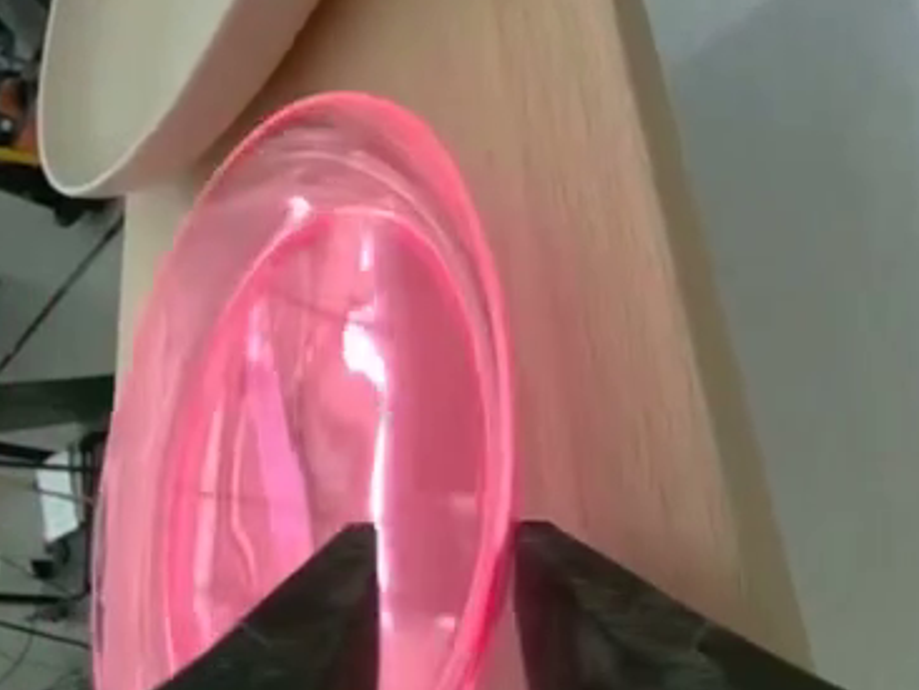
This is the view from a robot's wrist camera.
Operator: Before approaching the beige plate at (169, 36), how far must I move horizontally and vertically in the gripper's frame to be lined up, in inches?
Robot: The gripper should go 3.2 in left and 3.4 in up.
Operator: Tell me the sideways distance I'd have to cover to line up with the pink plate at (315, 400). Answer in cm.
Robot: Close to 2.3 cm left.
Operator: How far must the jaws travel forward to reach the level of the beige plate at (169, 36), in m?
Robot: Roughly 0.203 m ahead of the tips.
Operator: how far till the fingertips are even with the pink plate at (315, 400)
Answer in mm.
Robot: Still 56 mm.
